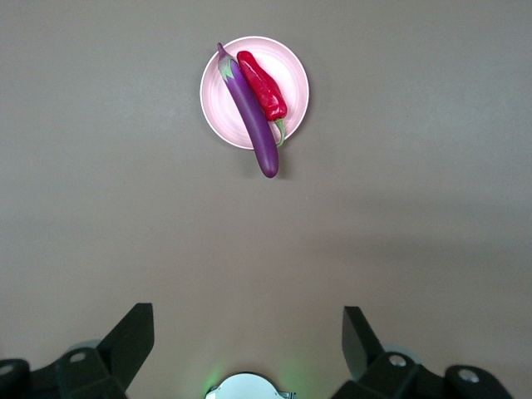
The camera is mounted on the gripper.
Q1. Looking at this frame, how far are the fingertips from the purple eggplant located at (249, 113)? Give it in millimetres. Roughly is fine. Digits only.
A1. 448

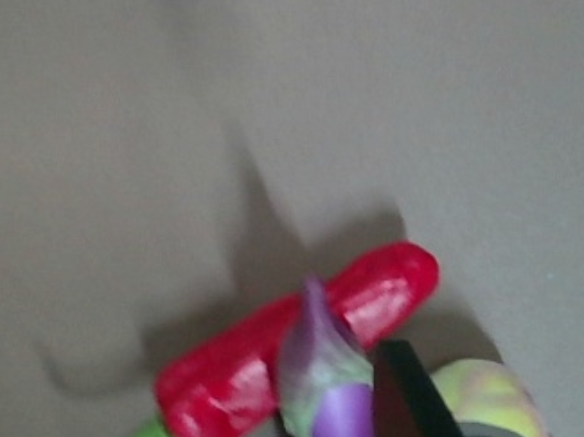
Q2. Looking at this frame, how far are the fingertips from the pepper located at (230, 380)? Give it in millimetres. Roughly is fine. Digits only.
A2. 128

